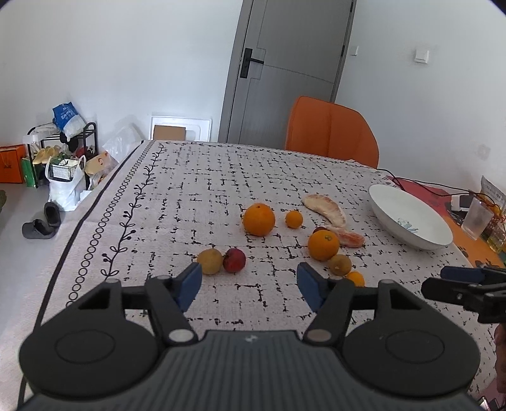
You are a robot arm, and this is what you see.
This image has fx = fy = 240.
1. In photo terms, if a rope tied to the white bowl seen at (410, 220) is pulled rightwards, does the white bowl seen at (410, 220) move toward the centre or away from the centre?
Away from the centre
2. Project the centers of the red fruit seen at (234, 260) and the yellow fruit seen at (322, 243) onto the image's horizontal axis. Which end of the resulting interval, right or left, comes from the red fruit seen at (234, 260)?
Left
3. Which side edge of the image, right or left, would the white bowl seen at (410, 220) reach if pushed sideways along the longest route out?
Left
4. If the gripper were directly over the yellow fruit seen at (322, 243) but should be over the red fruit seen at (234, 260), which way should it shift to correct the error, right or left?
Left
